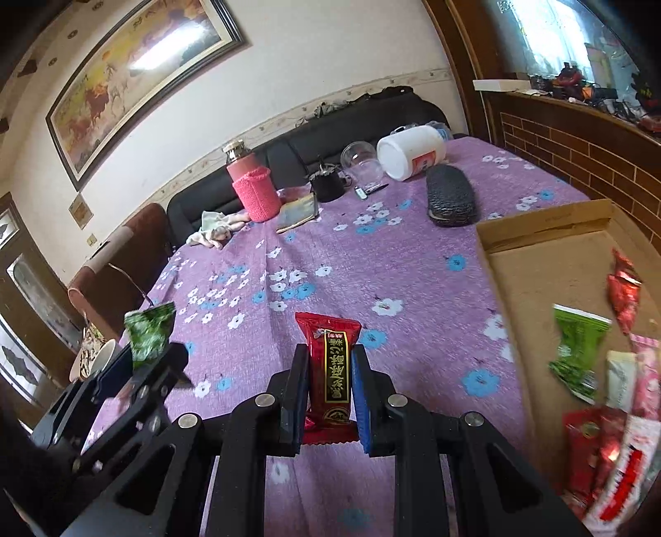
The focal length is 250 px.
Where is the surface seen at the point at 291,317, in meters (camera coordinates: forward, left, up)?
(0.271, 0.038, -0.035)

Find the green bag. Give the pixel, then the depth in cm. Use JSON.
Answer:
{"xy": [149, 335], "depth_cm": 13.8}

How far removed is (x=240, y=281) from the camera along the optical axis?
0.381 m

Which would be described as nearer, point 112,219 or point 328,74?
point 328,74

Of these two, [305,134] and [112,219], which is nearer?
[305,134]

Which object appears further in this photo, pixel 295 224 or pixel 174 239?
pixel 174 239

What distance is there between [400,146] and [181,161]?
1704mm

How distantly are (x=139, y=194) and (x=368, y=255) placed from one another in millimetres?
2092

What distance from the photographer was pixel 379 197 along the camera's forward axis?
1.327 ft

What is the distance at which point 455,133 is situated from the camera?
132.6 cm

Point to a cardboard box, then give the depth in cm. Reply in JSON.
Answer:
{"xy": [541, 231], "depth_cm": 18.7}

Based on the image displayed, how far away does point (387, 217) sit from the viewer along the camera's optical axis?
1.152 feet

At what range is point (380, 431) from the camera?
0.230ft

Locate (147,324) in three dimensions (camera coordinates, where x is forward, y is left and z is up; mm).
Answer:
(143, 124, -27)

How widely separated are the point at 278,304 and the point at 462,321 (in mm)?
202

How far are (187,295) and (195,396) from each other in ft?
0.814

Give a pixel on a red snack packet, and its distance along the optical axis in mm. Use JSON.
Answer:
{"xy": [329, 368], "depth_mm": 115}

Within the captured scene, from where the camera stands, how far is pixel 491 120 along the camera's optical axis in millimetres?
923

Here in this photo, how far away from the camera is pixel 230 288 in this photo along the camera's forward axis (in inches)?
14.98

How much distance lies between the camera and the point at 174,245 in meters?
1.526
